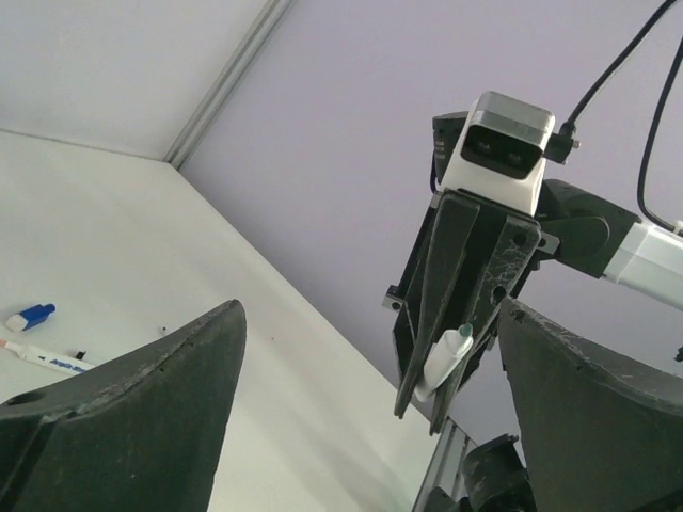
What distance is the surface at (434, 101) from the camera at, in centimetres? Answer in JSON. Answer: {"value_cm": 78.3}
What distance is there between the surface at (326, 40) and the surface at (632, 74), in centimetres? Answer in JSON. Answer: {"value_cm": 52.1}
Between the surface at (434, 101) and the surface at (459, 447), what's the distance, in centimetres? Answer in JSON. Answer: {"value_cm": 58.7}
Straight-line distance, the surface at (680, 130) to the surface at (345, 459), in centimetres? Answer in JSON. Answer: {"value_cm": 68.4}
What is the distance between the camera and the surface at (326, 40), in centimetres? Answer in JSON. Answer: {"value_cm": 84.3}
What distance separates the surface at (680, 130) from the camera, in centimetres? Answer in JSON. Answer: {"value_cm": 66.2}
